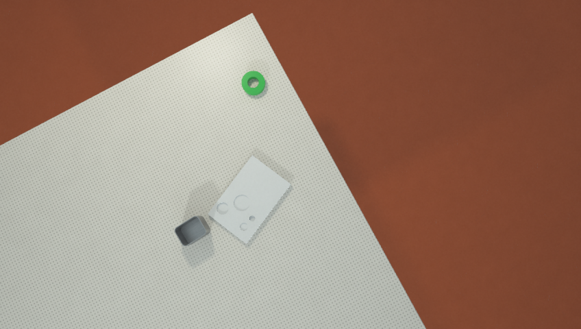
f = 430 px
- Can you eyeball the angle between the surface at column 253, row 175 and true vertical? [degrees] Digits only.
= 90
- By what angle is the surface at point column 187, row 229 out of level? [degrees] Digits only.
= 1
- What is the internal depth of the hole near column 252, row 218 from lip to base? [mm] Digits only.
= 7
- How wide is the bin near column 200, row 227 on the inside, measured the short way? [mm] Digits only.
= 53
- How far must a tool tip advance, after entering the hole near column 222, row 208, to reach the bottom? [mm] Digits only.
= 5
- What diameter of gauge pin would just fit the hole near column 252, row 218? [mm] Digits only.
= 16
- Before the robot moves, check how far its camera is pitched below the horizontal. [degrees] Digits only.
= 84
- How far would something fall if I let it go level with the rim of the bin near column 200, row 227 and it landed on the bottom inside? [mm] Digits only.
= 53
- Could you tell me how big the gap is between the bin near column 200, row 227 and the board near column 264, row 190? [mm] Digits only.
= 16
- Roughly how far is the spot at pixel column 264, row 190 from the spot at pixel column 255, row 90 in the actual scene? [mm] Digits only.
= 279
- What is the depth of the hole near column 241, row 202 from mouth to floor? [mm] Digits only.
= 3
